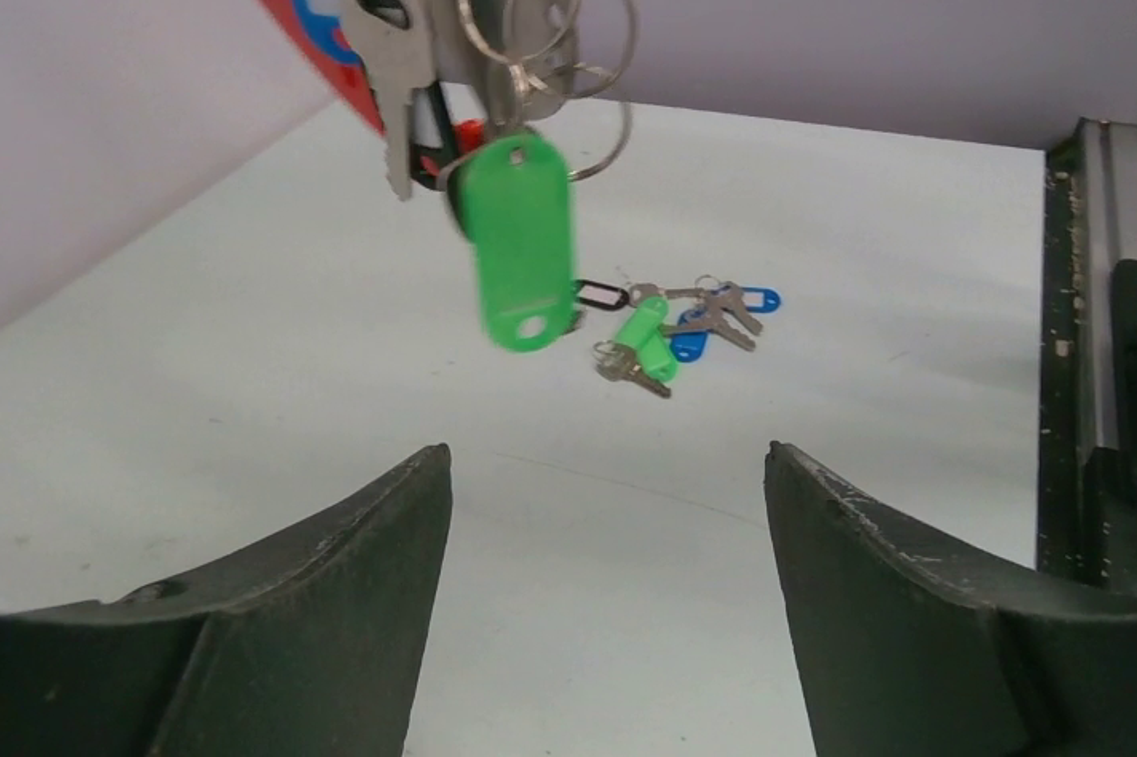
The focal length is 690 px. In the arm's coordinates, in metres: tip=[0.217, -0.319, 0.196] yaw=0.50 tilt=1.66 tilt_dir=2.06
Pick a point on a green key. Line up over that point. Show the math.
Green key: pixel (515, 205)
Spot straight below the gripper: (655, 748)
Gap right in the picture: about -0.014 m
Gap up in the picture: about 0.028 m
Picture right, in the arm's axes = (cos(yaw), sin(yaw)) = (cos(0.50), sin(0.50)) = (0.878, 0.479)
Picture up, in the arm's axes = (-sin(yaw), cos(yaw)) = (-0.479, 0.878)
Move = gap right * picture right + gap up * picture up = -0.014 * (0.878, 0.479) + 0.028 * (-0.479, 0.878) = (-0.026, 0.018) m
New position = tip + move = (0.217, -0.319) + (-0.026, 0.018) = (0.191, -0.301) m
Distance to move = sqrt((-0.026)^2 + 0.018^2) = 0.032 m
Lined up before moving (within 0.02 m)? 0.032 >= 0.02, so no
